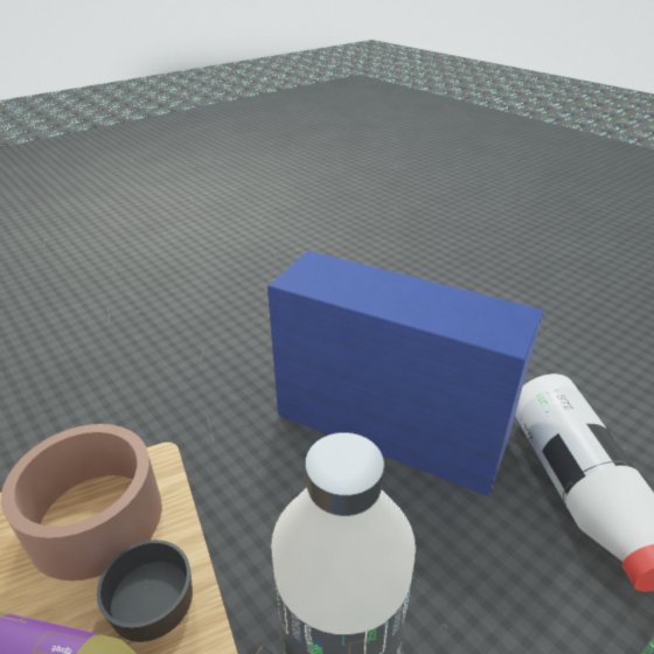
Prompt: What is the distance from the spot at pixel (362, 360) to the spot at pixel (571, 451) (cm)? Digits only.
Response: 15.7

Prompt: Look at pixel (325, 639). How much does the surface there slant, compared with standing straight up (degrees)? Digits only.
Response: 0

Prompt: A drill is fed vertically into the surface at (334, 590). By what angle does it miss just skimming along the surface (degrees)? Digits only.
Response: 28

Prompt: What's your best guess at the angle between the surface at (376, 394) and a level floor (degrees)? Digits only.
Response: 90

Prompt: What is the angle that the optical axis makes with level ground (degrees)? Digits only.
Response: 36

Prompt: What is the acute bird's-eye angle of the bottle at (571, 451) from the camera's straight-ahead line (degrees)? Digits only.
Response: 8

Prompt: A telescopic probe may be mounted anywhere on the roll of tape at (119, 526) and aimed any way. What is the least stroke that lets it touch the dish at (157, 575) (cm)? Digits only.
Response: 0.6

